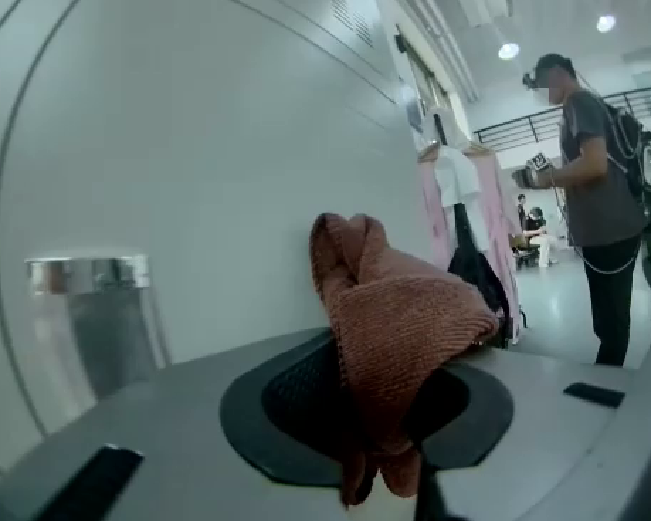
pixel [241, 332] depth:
0.087m
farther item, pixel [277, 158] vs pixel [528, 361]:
pixel [277, 158]
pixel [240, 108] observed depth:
0.083m
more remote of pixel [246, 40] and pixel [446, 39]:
pixel [446, 39]
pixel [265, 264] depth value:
0.095m
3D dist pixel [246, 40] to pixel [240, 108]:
0.049m
